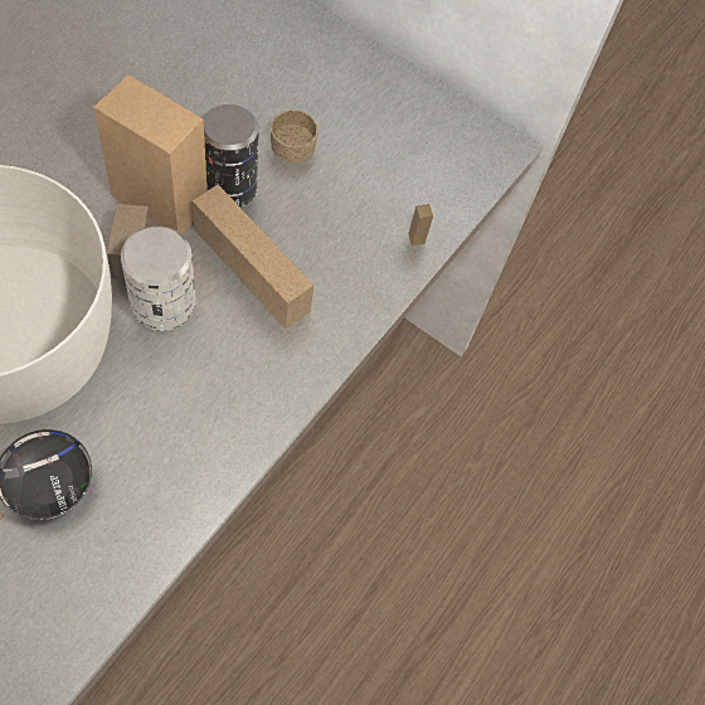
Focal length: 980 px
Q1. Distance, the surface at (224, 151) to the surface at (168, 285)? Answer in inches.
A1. 7.0in.

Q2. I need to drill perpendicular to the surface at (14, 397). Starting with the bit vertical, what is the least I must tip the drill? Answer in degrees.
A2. 87 deg.

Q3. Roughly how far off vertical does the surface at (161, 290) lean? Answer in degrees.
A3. 1 deg.

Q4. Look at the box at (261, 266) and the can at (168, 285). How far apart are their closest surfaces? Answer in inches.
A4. 2.1in.

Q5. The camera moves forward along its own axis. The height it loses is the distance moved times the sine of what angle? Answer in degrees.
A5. 63 deg.

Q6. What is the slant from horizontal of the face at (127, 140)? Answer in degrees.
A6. 90 deg.

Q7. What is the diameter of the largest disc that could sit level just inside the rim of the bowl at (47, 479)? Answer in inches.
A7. 3.7in.

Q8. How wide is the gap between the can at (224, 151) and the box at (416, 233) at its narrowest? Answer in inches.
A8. 7.6in.

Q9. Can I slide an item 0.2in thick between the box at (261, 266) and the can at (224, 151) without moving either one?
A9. Yes.

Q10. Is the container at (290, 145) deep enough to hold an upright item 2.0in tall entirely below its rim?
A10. No.

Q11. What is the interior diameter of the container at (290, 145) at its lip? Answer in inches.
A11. 2.2in.

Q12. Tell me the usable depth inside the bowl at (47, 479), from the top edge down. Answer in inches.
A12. 0.9in.

